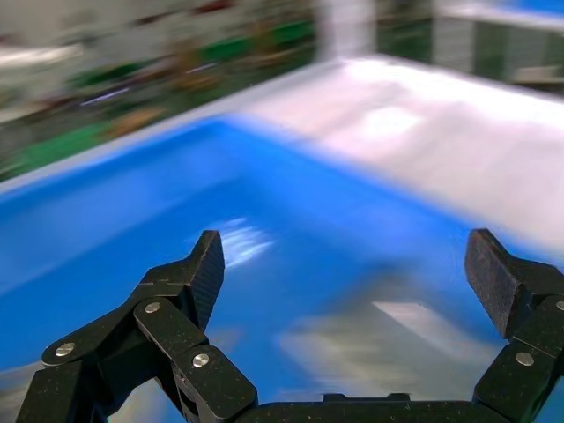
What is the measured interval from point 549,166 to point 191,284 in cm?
45.4

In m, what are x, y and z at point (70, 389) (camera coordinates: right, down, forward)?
(-0.045, 0.038, 0.086)

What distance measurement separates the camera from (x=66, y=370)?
90mm

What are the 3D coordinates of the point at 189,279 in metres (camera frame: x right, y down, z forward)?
(-0.029, 0.022, 0.124)

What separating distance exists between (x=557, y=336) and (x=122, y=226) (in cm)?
43.7

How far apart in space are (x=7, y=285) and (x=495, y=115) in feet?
2.05

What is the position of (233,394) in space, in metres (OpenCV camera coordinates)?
(-0.010, 0.038, 0.080)

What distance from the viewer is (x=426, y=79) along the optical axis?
625 millimetres

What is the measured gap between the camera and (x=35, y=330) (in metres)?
0.35

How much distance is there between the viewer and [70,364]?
9.2cm

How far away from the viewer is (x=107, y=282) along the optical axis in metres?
0.39

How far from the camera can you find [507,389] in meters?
0.07

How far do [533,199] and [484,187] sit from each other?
0.164ft

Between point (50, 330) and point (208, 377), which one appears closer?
point (208, 377)

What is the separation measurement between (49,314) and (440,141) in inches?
18.82

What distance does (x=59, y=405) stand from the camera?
82 mm

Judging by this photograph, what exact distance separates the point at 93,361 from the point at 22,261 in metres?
0.38

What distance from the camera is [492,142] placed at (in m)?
0.47

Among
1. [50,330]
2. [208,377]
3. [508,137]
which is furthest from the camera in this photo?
[508,137]

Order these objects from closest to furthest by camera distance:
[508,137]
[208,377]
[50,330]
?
[208,377] < [50,330] < [508,137]

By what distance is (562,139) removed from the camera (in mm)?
457

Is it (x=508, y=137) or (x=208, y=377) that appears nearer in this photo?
(x=208, y=377)
